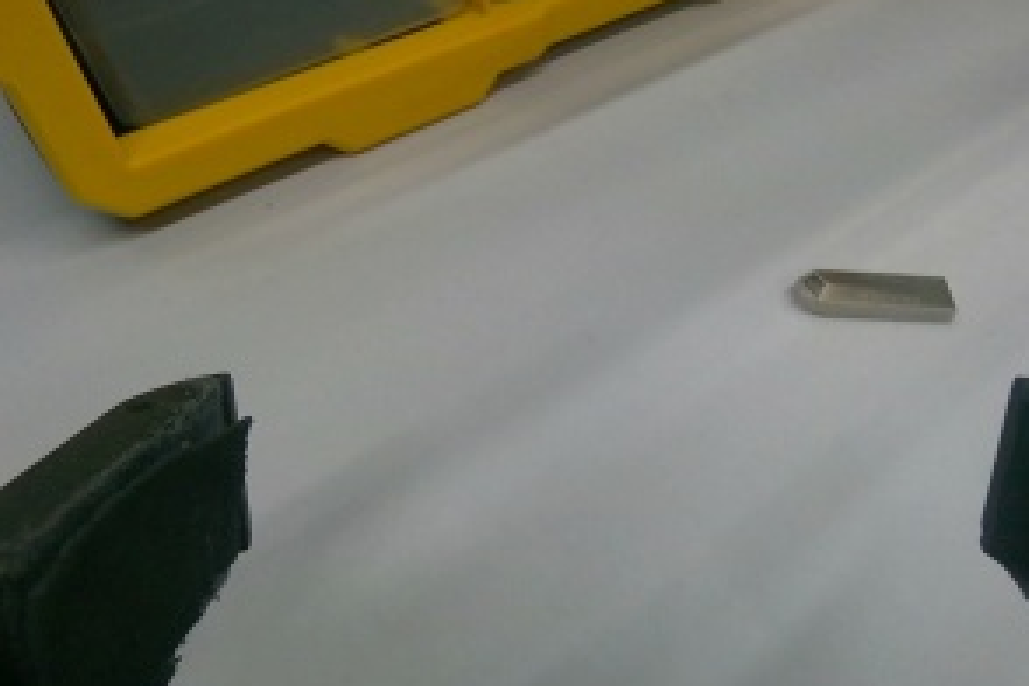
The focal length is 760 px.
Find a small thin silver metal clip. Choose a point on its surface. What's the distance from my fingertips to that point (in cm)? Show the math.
Where the fingertips would meet: at (610, 403), depth ~ 11.4 cm
Small thin silver metal clip: at (831, 292), depth ~ 19.5 cm
Ahead = object depth - fingertip depth = 19.5 - 11.4 = 8.1 cm
Right of the fingertips ~ 6.4 cm
Down from the fingertips ~ -2.3 cm
Straight-line distance = sqrt(ahead**2 + right**2 + down**2) = sqrt(8.1**2 + 6.4**2 + (-2.3)**2) = 10.6 cm
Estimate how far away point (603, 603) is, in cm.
14.8
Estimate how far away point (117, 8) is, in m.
0.186
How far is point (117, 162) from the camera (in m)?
0.198
